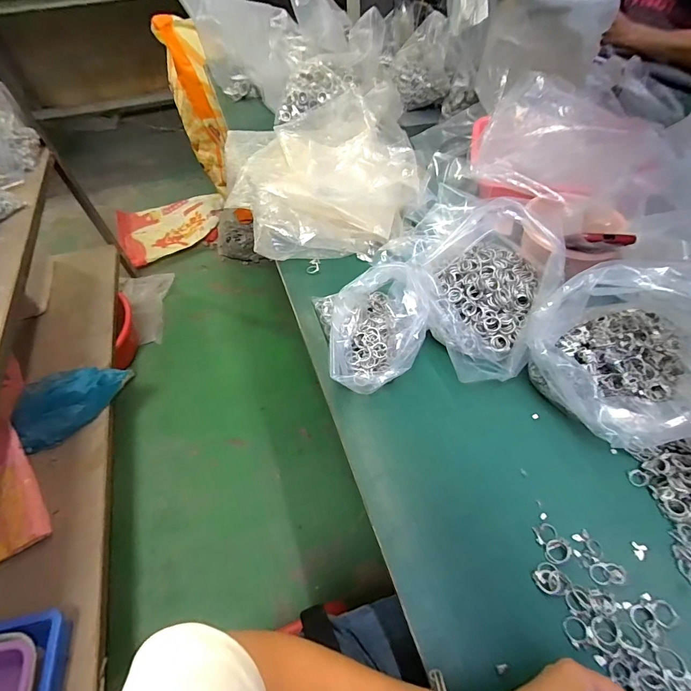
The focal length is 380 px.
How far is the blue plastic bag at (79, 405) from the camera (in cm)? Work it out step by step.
Endpoints: (14, 429), (132, 371)
Real span ≈ 35.6 cm
Span in the image = √((132 - 14)² + (429 - 371)²) = 131 px
Distance = focal length × real span / span in the image = 380 × 35.6 / 131 = 103.3 cm
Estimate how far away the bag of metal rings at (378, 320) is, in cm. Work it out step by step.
Endpoints: (370, 266), (370, 393)
Real span ≈ 16.2 cm
Span in the image = 393 - 266 = 127 px
Distance = focal length × real span / span in the image = 380 × 16.2 / 127 = 48.5 cm
